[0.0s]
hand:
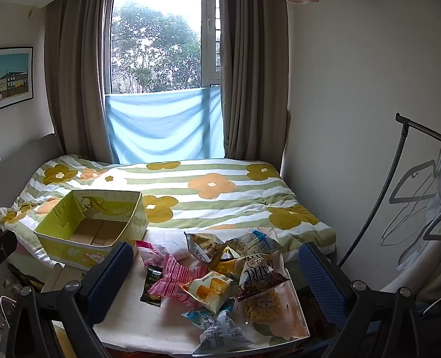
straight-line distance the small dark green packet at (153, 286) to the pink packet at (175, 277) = 5.7 cm
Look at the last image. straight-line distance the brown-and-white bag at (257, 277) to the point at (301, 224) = 51.9 cm
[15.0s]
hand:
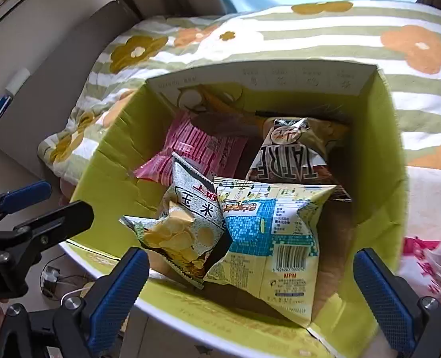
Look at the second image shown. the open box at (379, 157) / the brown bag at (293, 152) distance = 8.2 cm
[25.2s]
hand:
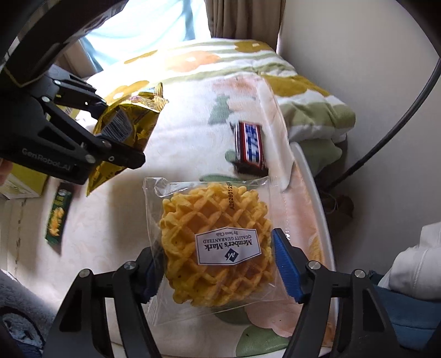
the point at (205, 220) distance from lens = 9.8 cm
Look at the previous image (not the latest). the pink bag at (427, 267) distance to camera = 14.7 cm
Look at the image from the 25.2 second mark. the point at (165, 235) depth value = 9.4 cm
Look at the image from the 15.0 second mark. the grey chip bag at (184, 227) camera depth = 22.4 cm
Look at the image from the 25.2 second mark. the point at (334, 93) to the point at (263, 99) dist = 63.7 cm
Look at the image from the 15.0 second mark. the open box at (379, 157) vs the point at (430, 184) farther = The point at (430, 184)
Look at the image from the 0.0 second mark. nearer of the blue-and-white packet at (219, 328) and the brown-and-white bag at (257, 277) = The blue-and-white packet
